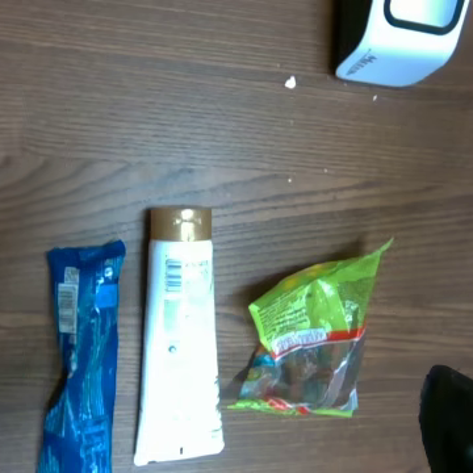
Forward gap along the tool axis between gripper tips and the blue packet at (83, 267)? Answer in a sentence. The approach-axis offset between the TCP and the blue packet at (83, 267) is 21.0 cm.
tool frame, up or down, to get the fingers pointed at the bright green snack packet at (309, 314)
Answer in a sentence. To aim directly at the bright green snack packet at (309, 314), the end effector must shift, in its own frame, down.
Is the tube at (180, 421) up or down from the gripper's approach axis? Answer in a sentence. To aim directly at the tube at (180, 421), the end effector must shift, in its own frame, down.
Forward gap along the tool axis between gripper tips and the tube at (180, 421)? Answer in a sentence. The approach-axis offset between the TCP and the tube at (180, 421) is 17.6 cm.
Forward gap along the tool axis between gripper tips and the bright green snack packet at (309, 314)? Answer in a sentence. The approach-axis offset between the TCP and the bright green snack packet at (309, 314) is 21.9 cm.
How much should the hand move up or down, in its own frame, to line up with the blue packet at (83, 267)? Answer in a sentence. The up/down offset of the blue packet at (83, 267) from the tool axis, in the gripper's frame, is 9.0 cm down.
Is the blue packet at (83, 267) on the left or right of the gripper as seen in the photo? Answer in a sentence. For alignment with the blue packet at (83, 267), the direction of travel is left.
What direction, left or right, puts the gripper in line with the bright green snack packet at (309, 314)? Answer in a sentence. Measured against the claw, the bright green snack packet at (309, 314) lies right.
